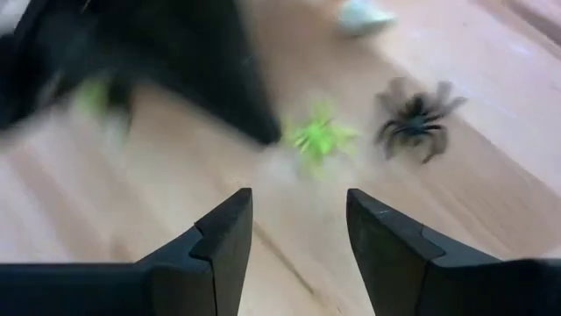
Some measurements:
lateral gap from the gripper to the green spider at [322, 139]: 0.9 cm right
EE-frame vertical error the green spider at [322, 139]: 1.9 cm up
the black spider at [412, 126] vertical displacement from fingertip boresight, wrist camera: 2.8 cm up
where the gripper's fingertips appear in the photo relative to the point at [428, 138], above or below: below
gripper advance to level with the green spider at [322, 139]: 2.4 cm
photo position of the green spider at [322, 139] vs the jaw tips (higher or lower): higher
